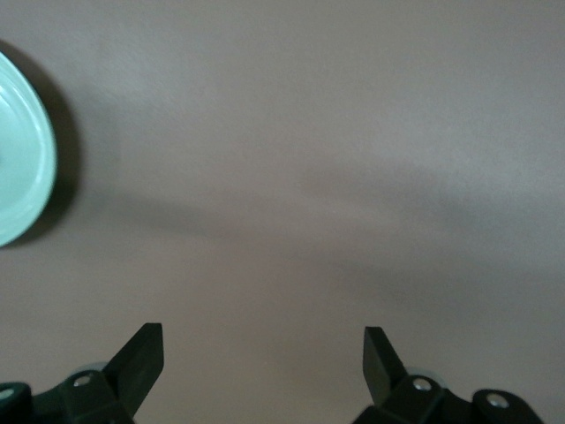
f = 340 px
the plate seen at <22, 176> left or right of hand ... Left.
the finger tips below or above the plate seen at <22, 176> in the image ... Below.
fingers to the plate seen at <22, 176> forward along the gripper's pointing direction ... 0.155 m.
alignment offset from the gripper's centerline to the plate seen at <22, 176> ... 0.232 m to the left, then 0.085 m up.
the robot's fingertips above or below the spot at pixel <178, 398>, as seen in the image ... Above.
